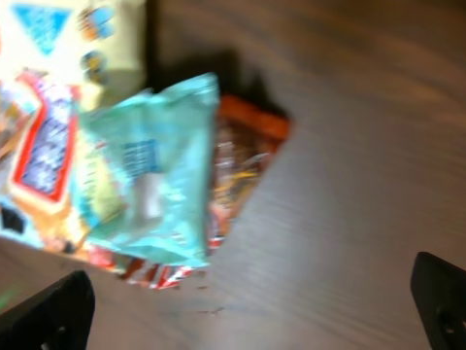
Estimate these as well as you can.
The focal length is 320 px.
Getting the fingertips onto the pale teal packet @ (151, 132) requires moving forty-eight millimetres left, twenty-two millimetres up and eighty-eight millimetres forward.
